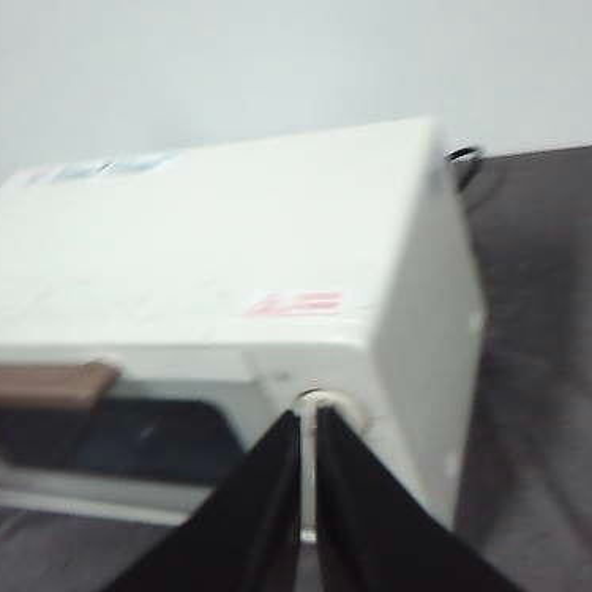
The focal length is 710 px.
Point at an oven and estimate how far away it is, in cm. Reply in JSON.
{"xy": [215, 296], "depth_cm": 36.7}
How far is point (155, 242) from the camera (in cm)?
42.8
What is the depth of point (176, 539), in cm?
8.1
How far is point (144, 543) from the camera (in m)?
0.51
